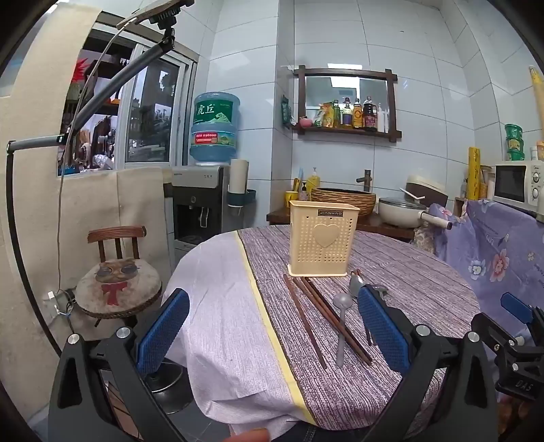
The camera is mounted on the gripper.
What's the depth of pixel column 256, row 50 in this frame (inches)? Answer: 37.2
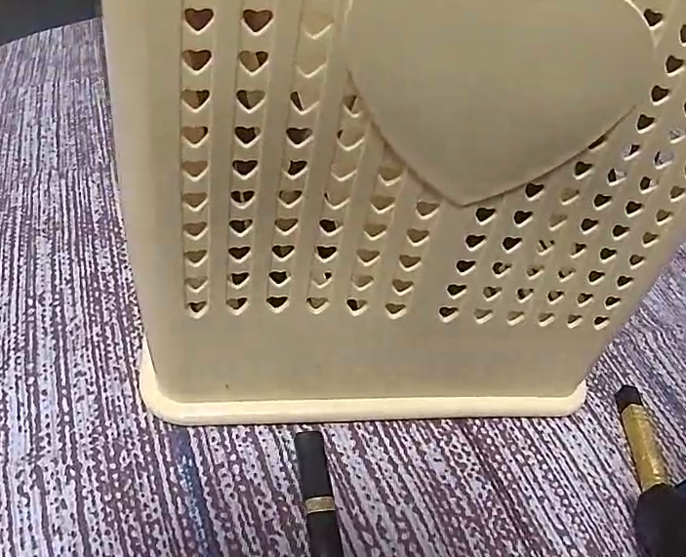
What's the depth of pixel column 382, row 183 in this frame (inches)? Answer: 4.3
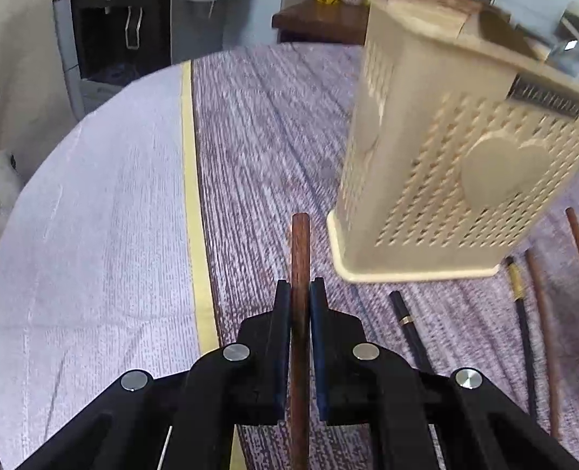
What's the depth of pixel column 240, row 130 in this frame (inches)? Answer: 11.6
